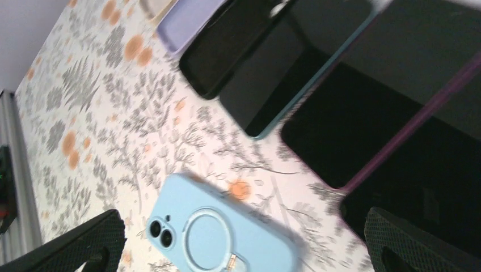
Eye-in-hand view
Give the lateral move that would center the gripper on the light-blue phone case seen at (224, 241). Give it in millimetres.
18mm left

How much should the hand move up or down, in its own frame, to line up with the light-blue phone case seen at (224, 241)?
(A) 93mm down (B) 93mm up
A

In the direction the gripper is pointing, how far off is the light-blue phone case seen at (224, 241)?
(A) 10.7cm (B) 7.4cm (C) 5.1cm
B

